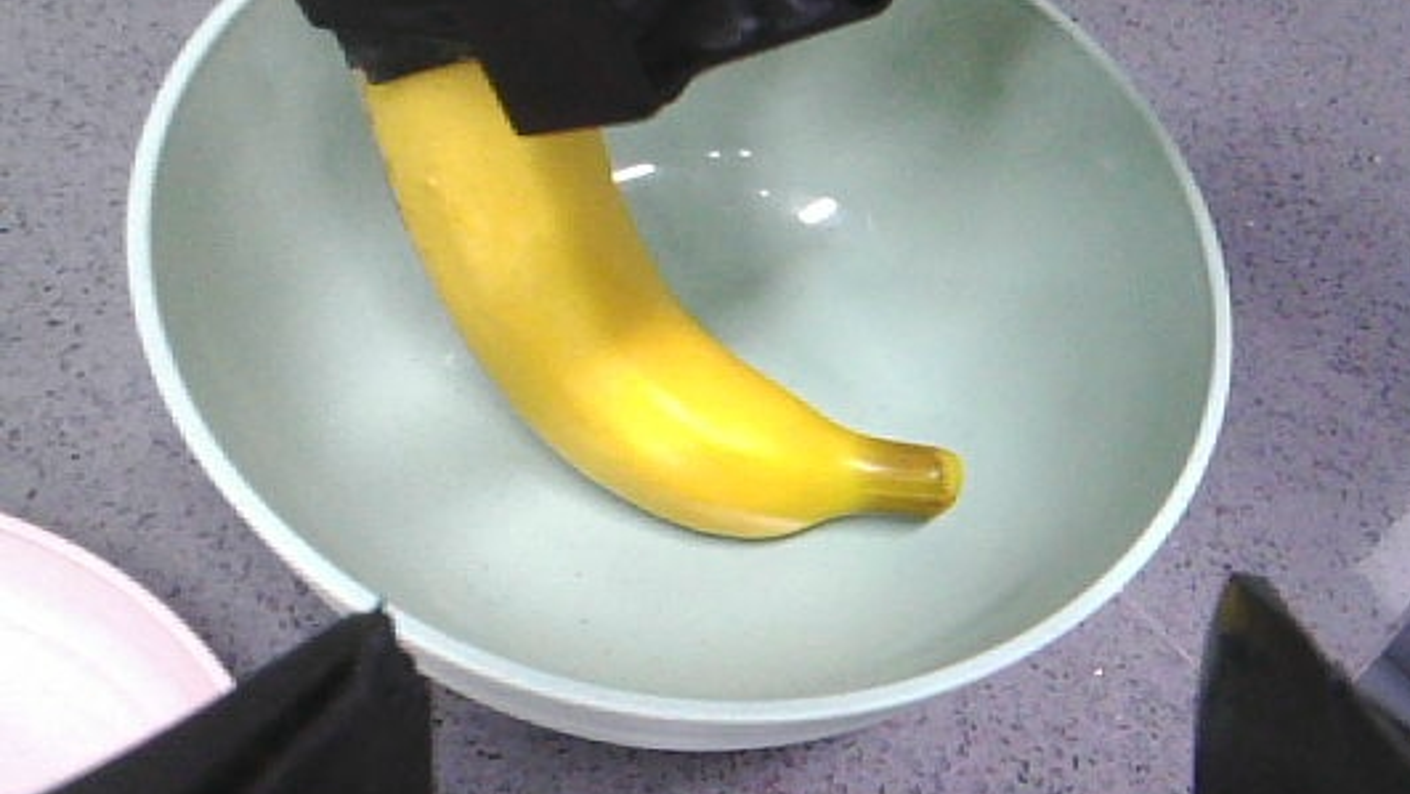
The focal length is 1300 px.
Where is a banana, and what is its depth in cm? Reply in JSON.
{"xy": [558, 298], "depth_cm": 25.4}
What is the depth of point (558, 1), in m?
0.152
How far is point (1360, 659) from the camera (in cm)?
32.8
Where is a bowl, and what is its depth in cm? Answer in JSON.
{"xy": [922, 208], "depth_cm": 31.6}
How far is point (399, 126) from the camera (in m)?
0.239
